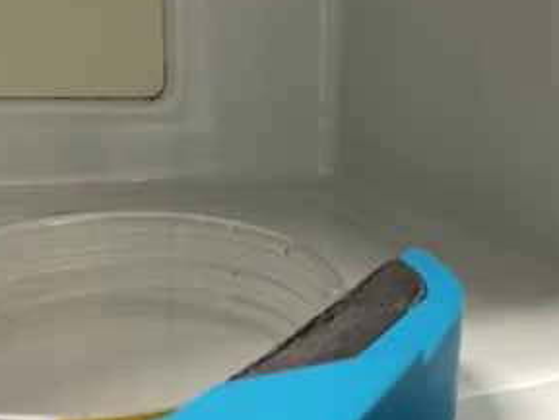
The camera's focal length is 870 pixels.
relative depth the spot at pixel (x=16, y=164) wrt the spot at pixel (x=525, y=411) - 8 in
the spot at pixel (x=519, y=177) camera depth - 11 in
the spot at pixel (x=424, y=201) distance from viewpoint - 14 in
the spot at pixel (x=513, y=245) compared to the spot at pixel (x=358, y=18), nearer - the spot at pixel (x=513, y=245)
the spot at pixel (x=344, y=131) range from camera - 17 in
